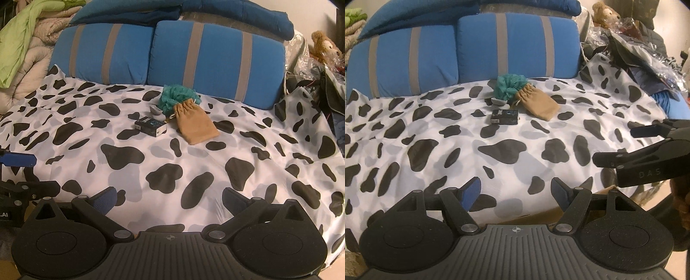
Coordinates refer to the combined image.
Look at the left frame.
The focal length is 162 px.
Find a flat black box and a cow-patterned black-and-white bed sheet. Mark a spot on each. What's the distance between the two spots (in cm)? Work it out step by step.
Flat black box: pixel (151, 128), depth ≈ 39.8 cm
Cow-patterned black-and-white bed sheet: pixel (194, 163), depth ≈ 33.8 cm
Gap across the image ≈ 12.8 cm
Depth gap = 39.8 - 33.8 = 6.0 cm
Distance = √(gap across the image² + depth gap²) = √(12.8² + 6.0²) = 14.1 cm
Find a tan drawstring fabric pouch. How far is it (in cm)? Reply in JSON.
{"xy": [195, 124], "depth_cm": 41.7}
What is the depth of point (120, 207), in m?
0.259
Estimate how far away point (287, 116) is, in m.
0.494
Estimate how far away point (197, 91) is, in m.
0.626
